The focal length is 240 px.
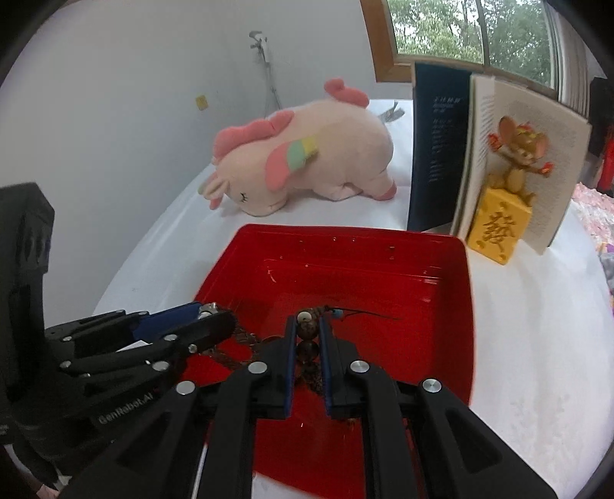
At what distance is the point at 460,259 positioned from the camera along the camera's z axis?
17.9 cm

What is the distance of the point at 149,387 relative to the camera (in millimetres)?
61

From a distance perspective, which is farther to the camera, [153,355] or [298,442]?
[298,442]

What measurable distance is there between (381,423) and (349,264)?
225mm

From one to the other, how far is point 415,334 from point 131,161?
128.8 centimetres

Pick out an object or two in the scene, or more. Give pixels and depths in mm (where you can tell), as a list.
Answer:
- gold mouse figurine [507, 192]
- open book [481, 141]: 151 mm
- pink unicorn plush [307, 169]: 302 mm
- red tray [452, 326]: 173 mm
- brown bead bracelet [309, 337]

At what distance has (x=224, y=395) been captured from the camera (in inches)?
2.47

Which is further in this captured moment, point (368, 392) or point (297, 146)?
point (297, 146)

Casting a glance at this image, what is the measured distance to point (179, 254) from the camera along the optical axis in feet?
1.29

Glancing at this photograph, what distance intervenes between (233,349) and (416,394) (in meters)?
0.21

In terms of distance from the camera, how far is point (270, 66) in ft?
3.96

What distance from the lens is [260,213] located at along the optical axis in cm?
38.4

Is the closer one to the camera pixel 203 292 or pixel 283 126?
pixel 203 292

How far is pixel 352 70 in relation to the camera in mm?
1165

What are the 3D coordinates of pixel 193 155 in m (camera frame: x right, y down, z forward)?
(-0.668, -0.633, 1.188)

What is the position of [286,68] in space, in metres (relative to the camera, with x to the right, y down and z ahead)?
(-0.135, -1.325, 1.210)

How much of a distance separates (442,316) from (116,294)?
0.57 meters

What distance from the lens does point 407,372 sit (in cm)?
18.5
